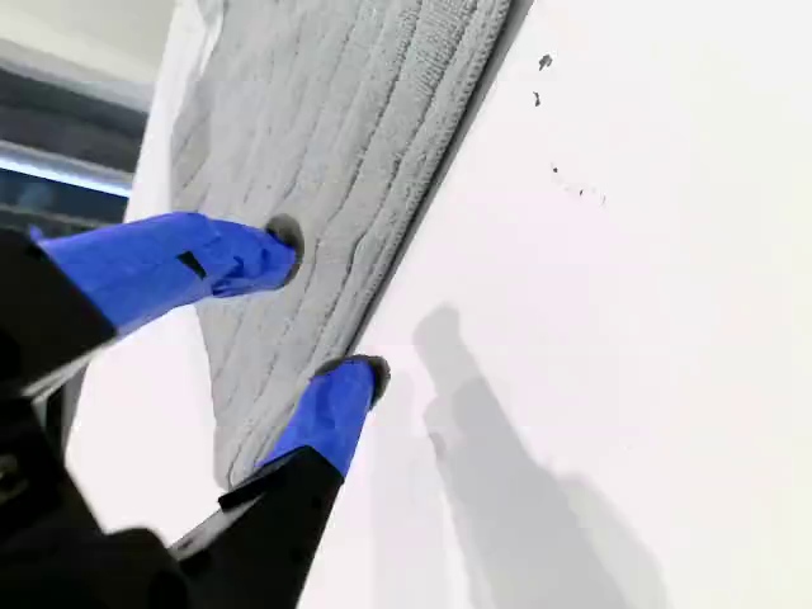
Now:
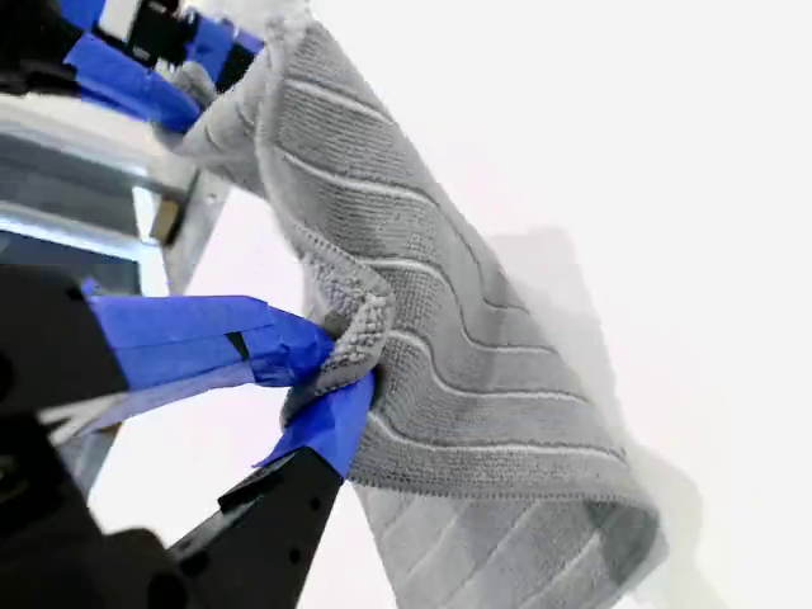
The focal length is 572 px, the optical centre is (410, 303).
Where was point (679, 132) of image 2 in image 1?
out of view
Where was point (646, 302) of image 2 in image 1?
out of view
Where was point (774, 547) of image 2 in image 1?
[491, 133]
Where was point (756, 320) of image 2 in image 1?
out of view
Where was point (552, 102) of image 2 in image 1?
out of view
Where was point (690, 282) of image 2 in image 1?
out of view
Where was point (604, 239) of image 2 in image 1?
out of view
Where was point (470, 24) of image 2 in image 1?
out of view
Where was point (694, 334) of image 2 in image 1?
out of view
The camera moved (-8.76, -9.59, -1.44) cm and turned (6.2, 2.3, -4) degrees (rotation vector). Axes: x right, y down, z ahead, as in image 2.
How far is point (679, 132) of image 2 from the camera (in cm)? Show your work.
Same point in image 1: out of view, so can't triangulate
Estimated depth: about 22.0 cm
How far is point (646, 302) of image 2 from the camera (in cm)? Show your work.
Same point in image 1: out of view, so can't triangulate
Estimated depth: about 21.4 cm
